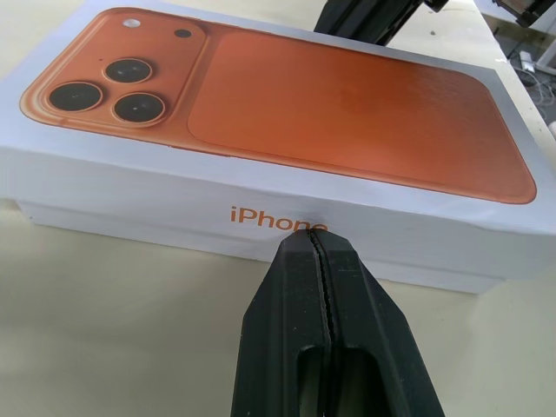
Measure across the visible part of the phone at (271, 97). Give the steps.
True span ≈ 15.9 cm
Edges: (55, 59), (514, 141)
Span in the image = √((514 - 55)² + (141 - 59)²) = 466 px
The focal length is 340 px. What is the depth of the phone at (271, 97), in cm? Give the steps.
Depth = focal length · true span / span in the image = 340 · 15.9 / 466 = 11.6 cm
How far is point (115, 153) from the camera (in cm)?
9.0
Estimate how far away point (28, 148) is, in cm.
8.7
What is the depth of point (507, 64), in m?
0.289
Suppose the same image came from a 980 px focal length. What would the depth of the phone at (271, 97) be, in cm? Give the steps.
Depth = focal length · true span / span in the image = 980 · 15.9 / 466 = 33.4 cm
